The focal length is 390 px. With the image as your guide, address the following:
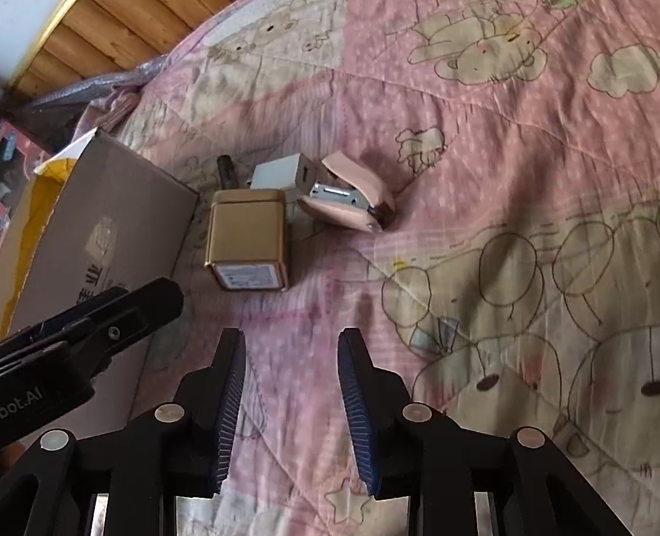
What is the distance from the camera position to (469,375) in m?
0.173

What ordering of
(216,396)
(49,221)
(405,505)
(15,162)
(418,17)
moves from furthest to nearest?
(15,162)
(418,17)
(49,221)
(405,505)
(216,396)

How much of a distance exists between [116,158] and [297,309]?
0.189m

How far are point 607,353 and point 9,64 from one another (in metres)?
1.004

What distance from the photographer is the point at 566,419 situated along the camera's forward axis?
0.457ft

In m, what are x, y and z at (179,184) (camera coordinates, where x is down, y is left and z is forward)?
(-0.074, 0.135, 0.324)

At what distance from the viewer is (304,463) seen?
19.8 cm

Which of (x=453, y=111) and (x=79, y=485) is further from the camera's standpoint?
(x=453, y=111)

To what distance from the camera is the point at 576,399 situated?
0.140m

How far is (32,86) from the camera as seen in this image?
59.0 cm

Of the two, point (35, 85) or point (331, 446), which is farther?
point (35, 85)

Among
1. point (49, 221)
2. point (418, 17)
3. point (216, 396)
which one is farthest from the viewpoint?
point (418, 17)

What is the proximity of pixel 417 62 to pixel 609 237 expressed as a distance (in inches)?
7.53

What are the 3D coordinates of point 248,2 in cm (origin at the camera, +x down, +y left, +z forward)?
(-37.8, 10.7, 44.9)

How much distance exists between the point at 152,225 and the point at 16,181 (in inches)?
20.97

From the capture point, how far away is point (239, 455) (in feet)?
0.723

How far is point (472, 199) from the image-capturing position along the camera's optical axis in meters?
0.204

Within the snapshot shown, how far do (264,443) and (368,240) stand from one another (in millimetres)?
138

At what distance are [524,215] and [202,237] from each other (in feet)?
0.822

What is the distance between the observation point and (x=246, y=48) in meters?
0.421

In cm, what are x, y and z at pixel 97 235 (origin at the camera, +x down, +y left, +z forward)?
(-2.3, 17.8, 25.9)

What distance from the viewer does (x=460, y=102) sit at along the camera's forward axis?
0.230 meters

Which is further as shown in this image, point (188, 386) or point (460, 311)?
point (460, 311)
